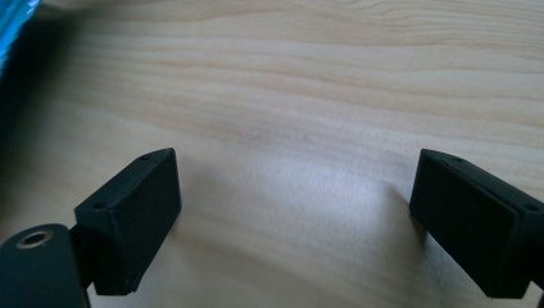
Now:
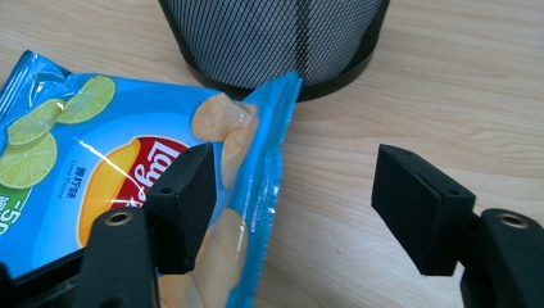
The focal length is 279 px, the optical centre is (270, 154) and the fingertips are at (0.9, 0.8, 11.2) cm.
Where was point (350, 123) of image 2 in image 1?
[197, 3]
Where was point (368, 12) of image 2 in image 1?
out of view
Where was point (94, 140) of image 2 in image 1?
out of view
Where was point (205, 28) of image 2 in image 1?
out of view
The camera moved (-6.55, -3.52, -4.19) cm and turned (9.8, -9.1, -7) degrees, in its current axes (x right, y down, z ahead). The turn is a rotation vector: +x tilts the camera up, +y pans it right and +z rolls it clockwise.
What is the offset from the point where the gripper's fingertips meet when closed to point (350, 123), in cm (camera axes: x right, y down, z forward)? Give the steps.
Match in image 1: (197, 3)
Lens distortion: small
With the camera's turn undone = (197, 3) rotated by (-9.8, 9.1, 7) degrees = (261, 58)
Parallax in x = 261 − 350 = -89 px
Pixels from centre = 261 − 270 = -9 px
Depth = (focal length × move right − pixels from centre × move ahead) ÷ parallax = (279 × (-6.55) − (-9) × (-4.19)) ÷ (-89) = (-1827.45 − 37.71) ÷ (-89) = -1865.16 ÷ (-89) = 21.0 cm
Right of the camera = (x − centre x) × depth ÷ focal length = (350 − 270) × 21.0 ÷ 279 = 6.0 cm
Down from the camera = (y − centre y) × depth ÷ focal length = (123 − 154) × 21.0 ÷ 279 = -2.3 cm
Offset = (right, down, depth) − fingertips = (6.0, -2.3, 21.0) − (0.9, 0.8, 11.2) = (5.1, -3.1, 9.8) cm
Would the fingertips close on that exact spot? no
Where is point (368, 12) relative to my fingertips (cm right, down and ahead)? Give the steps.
Match in image 1: out of view, so can't triangulate
Depth ≈ 19.7 cm
Right of the camera ≈ 7.0 cm
Down from the camera ≈ -10.2 cm
Offset = (right, down, depth) − fingertips = (7.0, -10.2, 19.7) − (0.9, 0.8, 11.2) = (6.1, -11.0, 8.5) cm
Would the fingertips close on that exact spot? no
